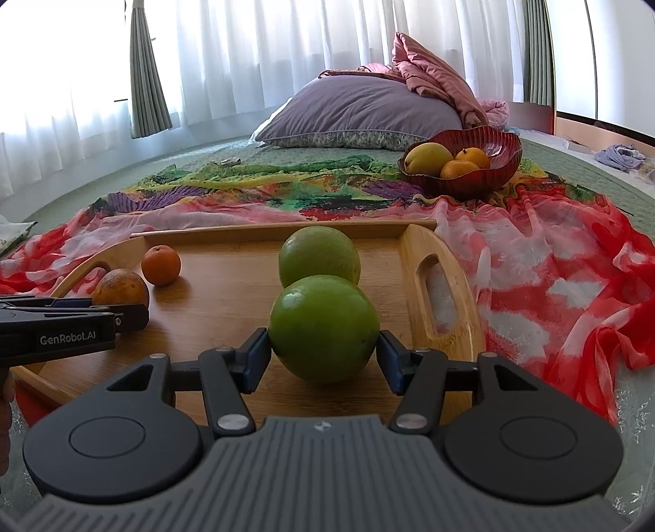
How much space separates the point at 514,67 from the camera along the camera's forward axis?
115.4 centimetres

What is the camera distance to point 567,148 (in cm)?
81.4

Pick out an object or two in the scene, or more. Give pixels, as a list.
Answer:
- red scalloped glass bowl [501,145]

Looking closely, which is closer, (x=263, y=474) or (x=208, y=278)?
(x=263, y=474)

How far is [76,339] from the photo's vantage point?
0.105 metres

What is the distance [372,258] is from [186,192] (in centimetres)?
44.4

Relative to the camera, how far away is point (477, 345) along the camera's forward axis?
0.136m

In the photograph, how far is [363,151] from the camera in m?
0.805

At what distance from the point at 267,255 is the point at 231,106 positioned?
5.036ft

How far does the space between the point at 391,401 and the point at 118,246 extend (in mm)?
335

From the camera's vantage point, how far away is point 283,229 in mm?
317

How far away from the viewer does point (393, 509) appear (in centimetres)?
3.4

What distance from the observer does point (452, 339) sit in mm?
154

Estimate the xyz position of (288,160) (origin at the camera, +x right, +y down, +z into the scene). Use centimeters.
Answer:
(-9.3, -26.2, 76.9)

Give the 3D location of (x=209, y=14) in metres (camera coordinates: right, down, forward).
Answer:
(-0.632, -1.360, 1.186)

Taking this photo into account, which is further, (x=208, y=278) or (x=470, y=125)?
(x=470, y=125)

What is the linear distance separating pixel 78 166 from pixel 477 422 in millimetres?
1671

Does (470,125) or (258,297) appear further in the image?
(470,125)
